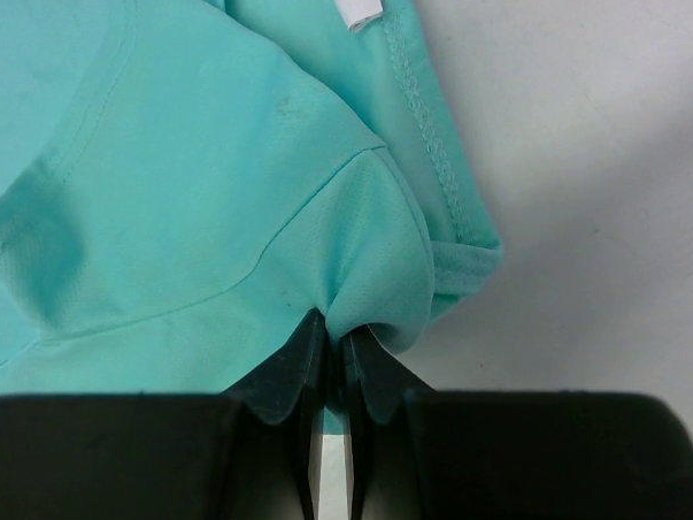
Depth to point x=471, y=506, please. 2.8 cm
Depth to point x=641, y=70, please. 16.1 cm
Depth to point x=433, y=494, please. 2.9 cm
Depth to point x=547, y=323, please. 17.4 cm
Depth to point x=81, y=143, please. 17.1 cm
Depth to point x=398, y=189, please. 13.3 cm
